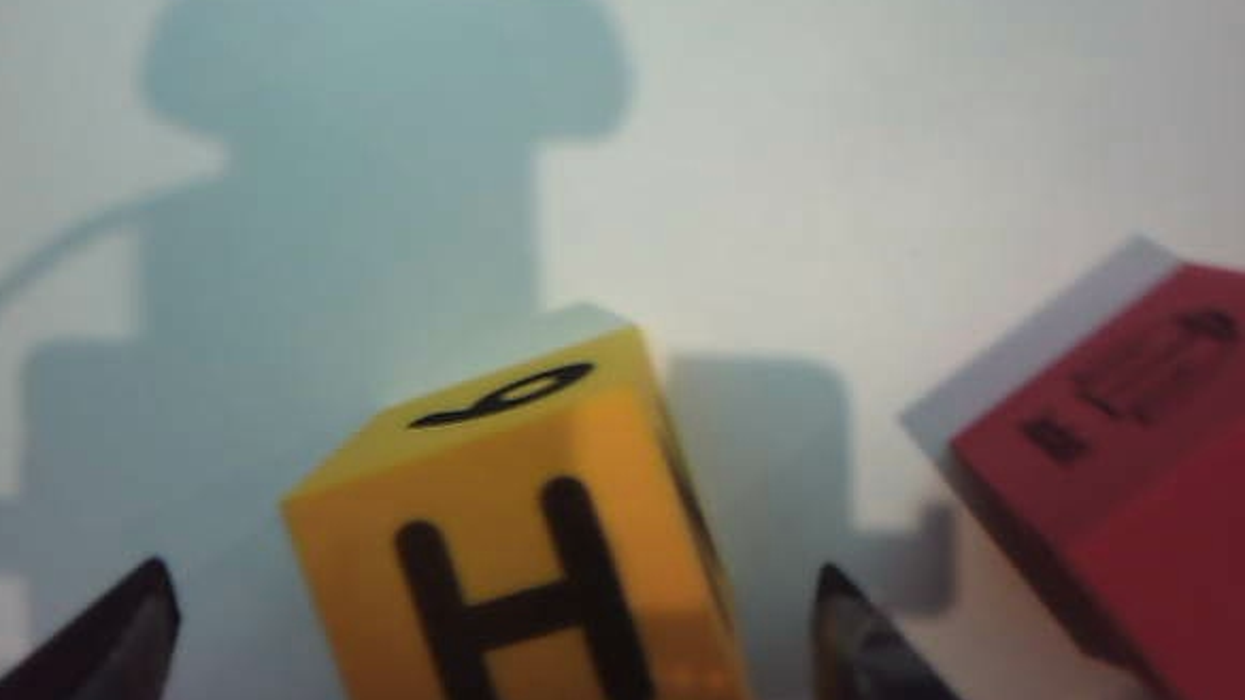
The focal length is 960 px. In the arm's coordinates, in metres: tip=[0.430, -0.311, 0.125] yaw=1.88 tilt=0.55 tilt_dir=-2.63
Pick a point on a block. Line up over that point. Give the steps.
Block: at (505, 550)
Where the gripper would land: (525, 536)
Gap right in the picture ≈ -0.003 m
Gap up in the picture ≈ -0.002 m
Picture right, in the arm's axes = (cos(yaw), sin(yaw)) = (cos(1.88), sin(1.88)) = (-0.304, 0.953)
Picture up, in the arm's axes = (-sin(yaw), cos(yaw)) = (-0.953, -0.304)
Move = gap right · picture right + gap up · picture up = -0.003 · (-0.304, 0.953) + (-0.002) · (-0.953, -0.304) = (0.003, -0.002) m
Target = tip + move = (0.430, -0.311) + (0.003, -0.002) = (0.433, -0.313) m
Length of the move = √(0.003² + (-0.002)²) = 0.004 m
Lined up before the move (within 0.02 m)? 0.004 < 0.02, so yes
